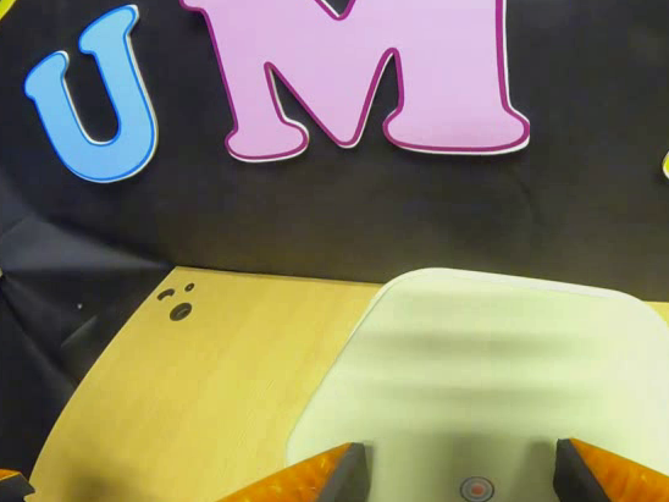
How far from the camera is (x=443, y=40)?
0.30 m

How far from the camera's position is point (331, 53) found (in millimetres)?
342

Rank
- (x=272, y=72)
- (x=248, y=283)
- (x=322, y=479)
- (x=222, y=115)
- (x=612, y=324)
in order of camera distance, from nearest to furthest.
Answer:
(x=322, y=479), (x=612, y=324), (x=272, y=72), (x=222, y=115), (x=248, y=283)

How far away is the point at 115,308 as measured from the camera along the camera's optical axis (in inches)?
31.94

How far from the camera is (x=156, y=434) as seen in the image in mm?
517

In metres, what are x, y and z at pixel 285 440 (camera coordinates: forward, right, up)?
(0.467, -0.081, -0.274)

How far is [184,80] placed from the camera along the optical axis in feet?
1.36

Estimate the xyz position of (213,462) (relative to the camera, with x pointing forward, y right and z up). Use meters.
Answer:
(0.456, -0.190, -0.311)

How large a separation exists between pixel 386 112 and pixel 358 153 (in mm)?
69

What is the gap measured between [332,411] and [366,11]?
1.162 feet

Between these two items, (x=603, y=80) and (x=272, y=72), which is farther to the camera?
(x=272, y=72)

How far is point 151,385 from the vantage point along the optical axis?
613mm

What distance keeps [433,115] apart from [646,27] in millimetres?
227

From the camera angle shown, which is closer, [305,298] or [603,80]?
[603,80]

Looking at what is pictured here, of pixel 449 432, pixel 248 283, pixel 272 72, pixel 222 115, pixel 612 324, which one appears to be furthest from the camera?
pixel 248 283

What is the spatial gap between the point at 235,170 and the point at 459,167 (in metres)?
0.29

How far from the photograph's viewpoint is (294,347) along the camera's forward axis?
612 mm

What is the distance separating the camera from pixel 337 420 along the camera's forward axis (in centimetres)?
18.1

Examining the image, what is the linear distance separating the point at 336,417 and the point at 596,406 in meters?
0.13

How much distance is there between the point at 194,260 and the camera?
2.667 feet

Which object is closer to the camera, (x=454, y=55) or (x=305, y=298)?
(x=454, y=55)

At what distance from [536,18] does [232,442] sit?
644 millimetres

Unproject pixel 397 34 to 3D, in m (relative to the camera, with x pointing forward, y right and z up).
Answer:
(0.308, 0.040, 0.223)
